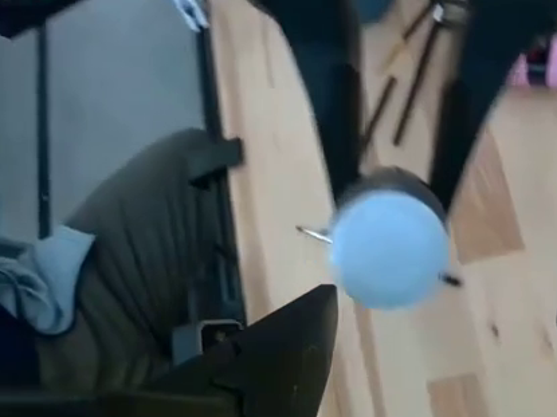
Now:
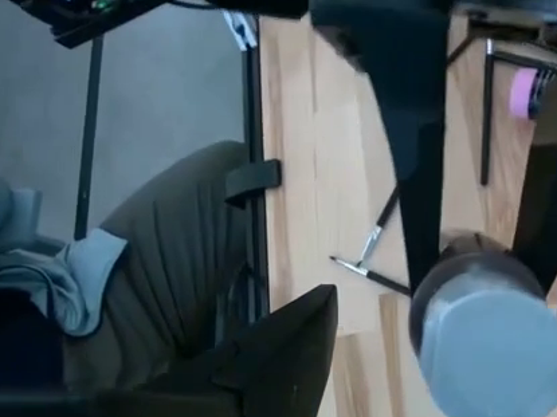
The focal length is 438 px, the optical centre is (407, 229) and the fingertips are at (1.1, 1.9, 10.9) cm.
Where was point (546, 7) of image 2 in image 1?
out of view
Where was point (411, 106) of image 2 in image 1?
[321, 47]
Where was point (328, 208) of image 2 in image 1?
[291, 182]
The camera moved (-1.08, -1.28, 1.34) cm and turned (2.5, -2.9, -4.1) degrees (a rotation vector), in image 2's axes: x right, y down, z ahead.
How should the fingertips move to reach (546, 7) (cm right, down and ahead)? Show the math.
In image 1: out of view, so can't triangulate
Estimated depth ≈ 9.9 cm
Right of the camera = (x − centre x) × depth / focal length = (546 − 407) × 9.9 / 438 = 3.1 cm
Down from the camera = (y − centre y) × depth / focal length = (7 − 229) × 9.9 / 438 = -5.0 cm
Offset = (right, down, depth) − fingertips = (3.1, -5.0, 9.9) − (1.1, 1.9, 10.9) = (2.0, -6.9, -1.0) cm
Would the fingertips close on that exact spot? no
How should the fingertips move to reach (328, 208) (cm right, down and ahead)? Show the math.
In image 1: (291, 182)
Lens distortion: small
Without the rotation = (291, 182) rotated by (-2.5, 2.9, 4.1) degrees = (318, 194)
Parallax in y = 194 − 208 = -14 px
Pixels from centre = 194 − 229 = -35 px
Depth = (focal length × move down − pixels from centre × move ahead) / parallax = (438 × (-1.28) − (-35) × 1.34) / (-14) = (-560.64 − (-46.9)) / (-14) = -513.74 / (-14) = 36.7 cm
Right of the camera = (x − centre x) × depth / focal length = (328 − 407) × 36.7 / 438 = -6.6 cm
Down from the camera = (y − centre y) × depth / focal length = (208 − 229) × 36.7 / 438 = -1.8 cm
Offset = (right, down, depth) − fingertips = (-6.6, -1.8, 36.7) − (1.1, 1.9, 10.9) = (-7.7, -3.7, 25.8) cm
Would the fingertips close on that exact spot? no
